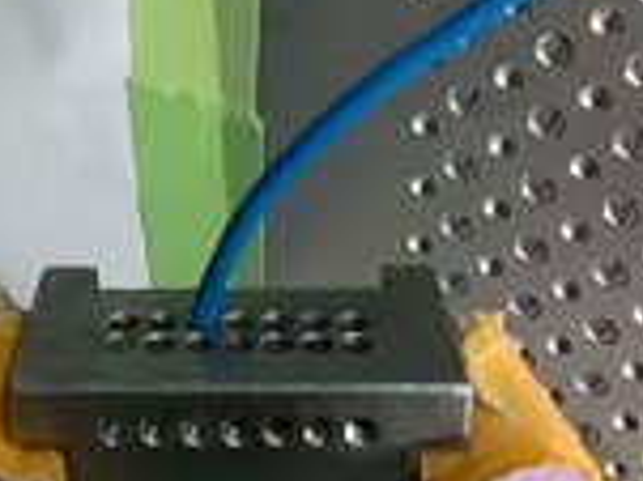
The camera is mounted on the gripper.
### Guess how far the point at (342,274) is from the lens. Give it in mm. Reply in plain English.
The depth of the point at (342,274) is 371mm.

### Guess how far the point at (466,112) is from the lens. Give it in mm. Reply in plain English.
The depth of the point at (466,112) is 316mm.

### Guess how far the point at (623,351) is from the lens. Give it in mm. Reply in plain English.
The depth of the point at (623,351) is 340mm.

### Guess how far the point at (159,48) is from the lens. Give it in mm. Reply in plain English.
The depth of the point at (159,48) is 348mm.

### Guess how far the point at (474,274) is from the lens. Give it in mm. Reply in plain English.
The depth of the point at (474,274) is 347mm.

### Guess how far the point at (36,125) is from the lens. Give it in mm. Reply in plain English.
The depth of the point at (36,125) is 394mm.

